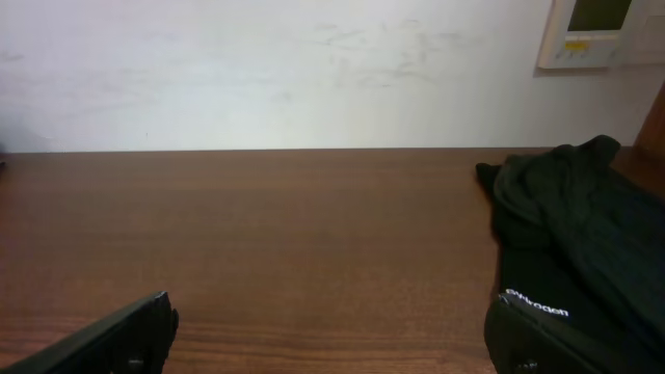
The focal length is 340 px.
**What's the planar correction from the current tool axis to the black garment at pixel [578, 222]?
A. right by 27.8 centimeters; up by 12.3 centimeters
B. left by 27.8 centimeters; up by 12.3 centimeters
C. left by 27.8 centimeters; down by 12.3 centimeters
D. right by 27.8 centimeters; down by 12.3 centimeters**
D

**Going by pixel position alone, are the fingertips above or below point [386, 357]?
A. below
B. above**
B

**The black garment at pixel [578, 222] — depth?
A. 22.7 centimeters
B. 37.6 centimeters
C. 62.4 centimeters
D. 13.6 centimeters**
B

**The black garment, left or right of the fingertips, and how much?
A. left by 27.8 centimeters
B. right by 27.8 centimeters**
B

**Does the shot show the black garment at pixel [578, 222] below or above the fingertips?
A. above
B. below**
A

